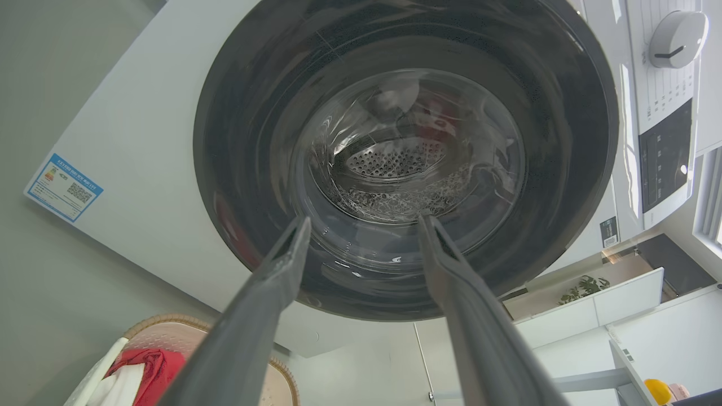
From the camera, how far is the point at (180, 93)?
30 centimetres.

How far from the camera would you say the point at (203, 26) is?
26 centimetres.

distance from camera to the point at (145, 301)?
47 centimetres.

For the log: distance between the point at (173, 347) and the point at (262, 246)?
19 centimetres.

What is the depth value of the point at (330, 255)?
43 centimetres.

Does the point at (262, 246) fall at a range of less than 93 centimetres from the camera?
Yep.

